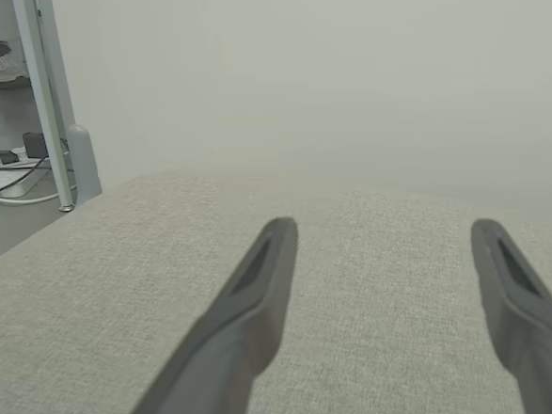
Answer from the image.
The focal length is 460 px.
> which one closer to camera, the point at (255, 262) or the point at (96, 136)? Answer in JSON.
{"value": "point at (255, 262)"}
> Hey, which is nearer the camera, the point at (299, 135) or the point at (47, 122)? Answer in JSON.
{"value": "point at (299, 135)"}
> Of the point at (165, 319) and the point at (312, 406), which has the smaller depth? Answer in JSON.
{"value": "point at (312, 406)"}
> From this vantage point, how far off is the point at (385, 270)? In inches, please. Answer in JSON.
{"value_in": 12.5}
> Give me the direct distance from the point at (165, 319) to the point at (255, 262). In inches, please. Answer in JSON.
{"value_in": 8.5}
